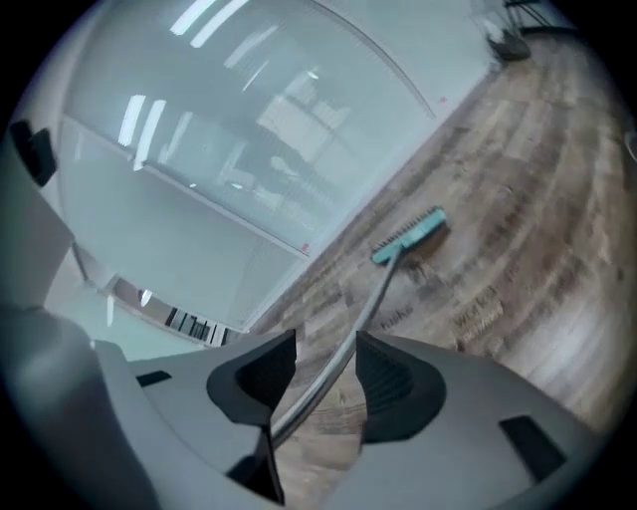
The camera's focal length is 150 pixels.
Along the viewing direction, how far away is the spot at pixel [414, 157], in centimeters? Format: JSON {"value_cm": 57.6}
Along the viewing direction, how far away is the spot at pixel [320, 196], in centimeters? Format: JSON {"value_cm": 69.6}
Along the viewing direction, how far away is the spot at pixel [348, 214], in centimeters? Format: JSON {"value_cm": 75.9}
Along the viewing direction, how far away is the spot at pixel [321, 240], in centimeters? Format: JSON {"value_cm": 83.7}
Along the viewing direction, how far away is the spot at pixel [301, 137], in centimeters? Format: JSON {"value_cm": 52.6}
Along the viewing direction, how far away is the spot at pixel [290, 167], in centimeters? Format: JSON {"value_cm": 59.5}
